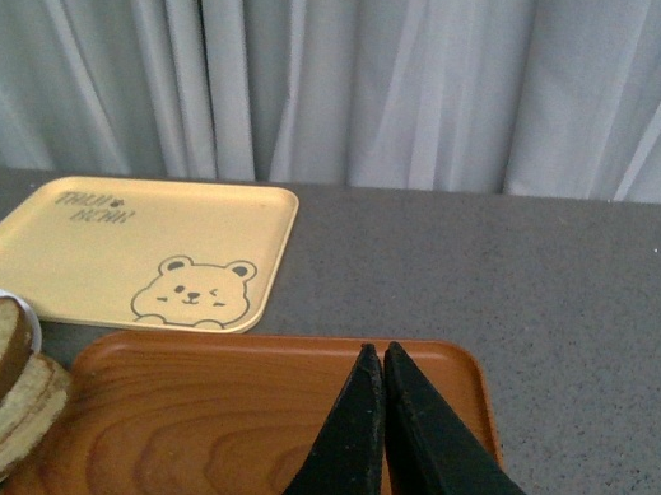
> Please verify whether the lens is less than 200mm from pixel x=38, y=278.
no
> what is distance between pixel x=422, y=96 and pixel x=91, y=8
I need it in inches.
14in
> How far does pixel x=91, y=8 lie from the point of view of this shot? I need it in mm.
539mm
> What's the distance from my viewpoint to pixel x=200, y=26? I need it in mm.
527mm
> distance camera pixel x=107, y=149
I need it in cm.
63cm
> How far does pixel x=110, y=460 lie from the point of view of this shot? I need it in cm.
33cm
